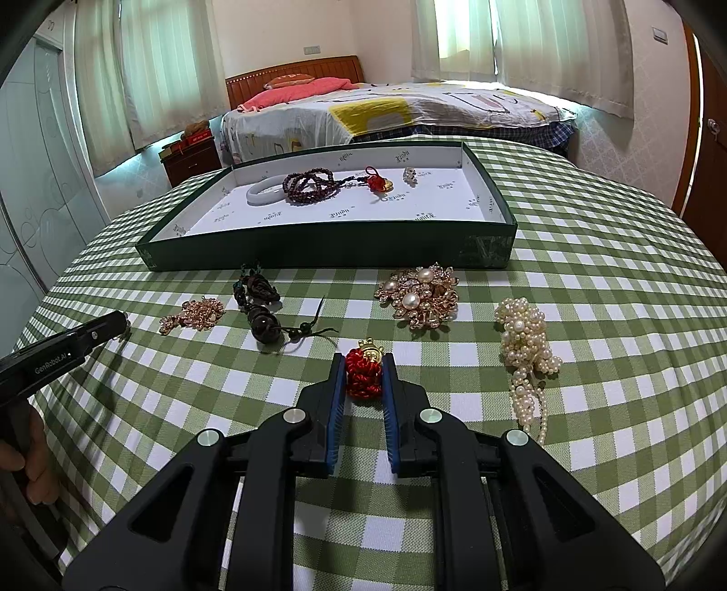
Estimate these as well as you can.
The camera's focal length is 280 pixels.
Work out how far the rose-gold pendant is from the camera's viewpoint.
17.0 cm.
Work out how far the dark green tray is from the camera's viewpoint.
18.7 cm.
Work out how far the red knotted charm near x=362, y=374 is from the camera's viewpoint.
11.8 cm.
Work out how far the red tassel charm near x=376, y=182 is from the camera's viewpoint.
27.4 cm.
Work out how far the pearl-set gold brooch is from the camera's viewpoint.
14.9 cm.
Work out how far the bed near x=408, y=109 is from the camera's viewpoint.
60.0 cm.
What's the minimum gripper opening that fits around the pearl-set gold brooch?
4.3 cm.
